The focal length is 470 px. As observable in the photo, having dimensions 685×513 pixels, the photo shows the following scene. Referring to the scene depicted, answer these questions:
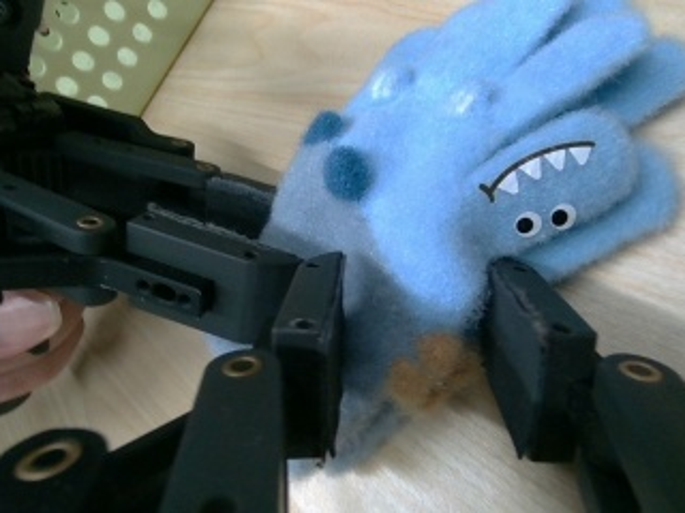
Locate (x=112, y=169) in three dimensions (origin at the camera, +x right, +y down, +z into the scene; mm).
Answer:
(-71, -27, 146)

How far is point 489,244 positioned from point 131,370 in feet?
0.503

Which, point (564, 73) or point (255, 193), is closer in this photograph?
point (564, 73)

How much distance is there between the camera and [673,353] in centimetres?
8.6

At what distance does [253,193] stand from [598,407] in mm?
107

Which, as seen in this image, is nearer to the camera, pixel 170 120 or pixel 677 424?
pixel 677 424

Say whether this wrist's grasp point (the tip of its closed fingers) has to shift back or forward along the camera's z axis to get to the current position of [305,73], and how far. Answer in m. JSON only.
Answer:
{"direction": "forward", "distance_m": 0.078}

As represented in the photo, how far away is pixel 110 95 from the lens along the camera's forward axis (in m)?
0.251

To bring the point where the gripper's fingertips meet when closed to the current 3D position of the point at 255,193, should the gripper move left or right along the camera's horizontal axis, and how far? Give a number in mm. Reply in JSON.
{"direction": "left", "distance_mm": 40}

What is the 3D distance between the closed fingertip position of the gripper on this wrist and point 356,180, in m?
0.030

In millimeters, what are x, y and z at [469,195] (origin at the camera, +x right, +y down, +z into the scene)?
(28, -14, 102)

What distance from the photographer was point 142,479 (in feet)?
0.203

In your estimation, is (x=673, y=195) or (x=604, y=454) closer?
(x=604, y=454)

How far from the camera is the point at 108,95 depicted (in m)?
0.251

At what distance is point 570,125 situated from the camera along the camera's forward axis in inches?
3.70

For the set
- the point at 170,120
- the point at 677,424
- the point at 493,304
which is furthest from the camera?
the point at 170,120

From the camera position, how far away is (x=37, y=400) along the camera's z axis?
226 mm

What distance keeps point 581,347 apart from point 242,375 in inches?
1.90

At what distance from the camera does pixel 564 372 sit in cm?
6.6

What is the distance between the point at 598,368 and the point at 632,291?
3.9 centimetres

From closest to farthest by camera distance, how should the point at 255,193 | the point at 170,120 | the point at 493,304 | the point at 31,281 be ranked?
the point at 493,304 → the point at 31,281 → the point at 255,193 → the point at 170,120

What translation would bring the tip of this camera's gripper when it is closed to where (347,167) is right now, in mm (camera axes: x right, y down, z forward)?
(-13, -31, 6)

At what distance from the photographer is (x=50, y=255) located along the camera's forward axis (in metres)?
0.104

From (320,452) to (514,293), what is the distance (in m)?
0.042

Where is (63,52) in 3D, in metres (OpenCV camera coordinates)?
(-0.135, -0.099, 0.230)

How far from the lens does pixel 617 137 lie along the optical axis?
9.1 centimetres

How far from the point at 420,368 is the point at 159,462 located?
0.058 metres
